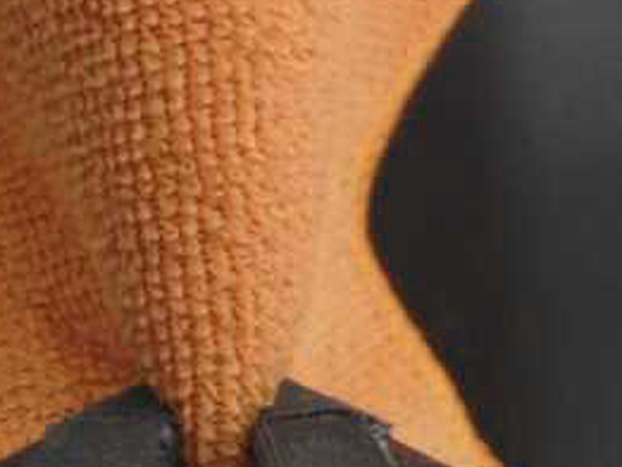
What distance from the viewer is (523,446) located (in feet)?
0.993

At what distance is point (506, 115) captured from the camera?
0.990 feet

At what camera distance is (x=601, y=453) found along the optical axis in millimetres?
302

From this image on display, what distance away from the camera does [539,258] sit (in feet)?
0.991

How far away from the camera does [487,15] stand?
30.1cm

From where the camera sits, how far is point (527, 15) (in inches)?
11.84

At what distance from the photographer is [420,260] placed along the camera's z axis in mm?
303

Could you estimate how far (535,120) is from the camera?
0.301 metres

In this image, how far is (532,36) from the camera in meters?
0.301
